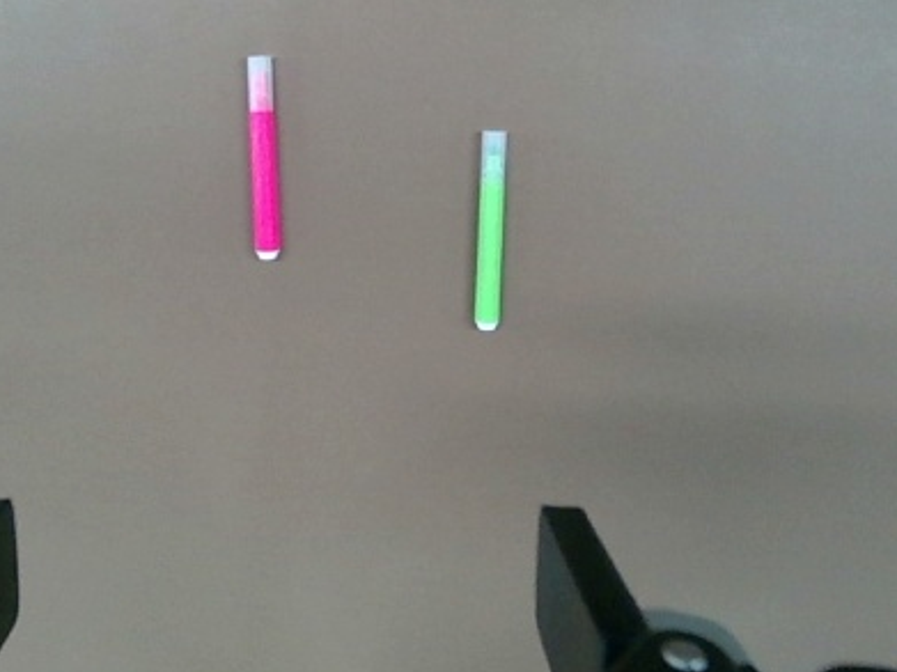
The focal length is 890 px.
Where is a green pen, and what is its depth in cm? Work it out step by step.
Pixel: (494, 138)
Opposite edges: (486, 329), (494, 132)
Size in pixels = sqrt((494 - 486)**2 + (329 - 132)**2) = 197 px
Physical size ~ 13.1 cm
Depth = focal length * physical size / size in pixels = 890 * 13.1 / 197 = 59.2 cm
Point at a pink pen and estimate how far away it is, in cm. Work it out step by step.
Pixel: (260, 65)
Opposite edges: (260, 55), (268, 259)
Size in pixels = sqrt((268 - 260)**2 + (259 - 55)**2) = 204 px
Physical size ~ 13.3 cm
Depth = focal length * physical size / size in pixels = 890 * 13.3 / 204 = 58.0 cm
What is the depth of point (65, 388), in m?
0.611
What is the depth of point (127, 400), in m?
0.611
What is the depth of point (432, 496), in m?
0.616
